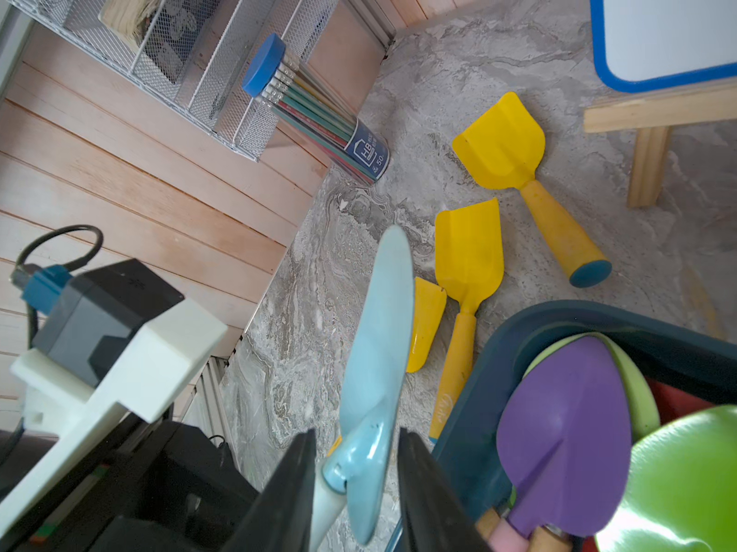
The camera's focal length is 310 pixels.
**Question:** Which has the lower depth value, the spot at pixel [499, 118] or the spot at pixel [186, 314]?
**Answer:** The spot at pixel [186, 314], by the look of it.

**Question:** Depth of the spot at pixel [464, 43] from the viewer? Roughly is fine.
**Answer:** Close to 0.43 metres.

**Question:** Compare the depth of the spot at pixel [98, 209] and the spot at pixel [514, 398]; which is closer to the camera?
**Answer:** the spot at pixel [514, 398]

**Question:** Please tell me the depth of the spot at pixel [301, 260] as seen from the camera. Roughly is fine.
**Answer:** Looks like 0.54 metres.

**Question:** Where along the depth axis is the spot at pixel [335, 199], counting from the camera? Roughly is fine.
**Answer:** Approximately 0.53 metres.

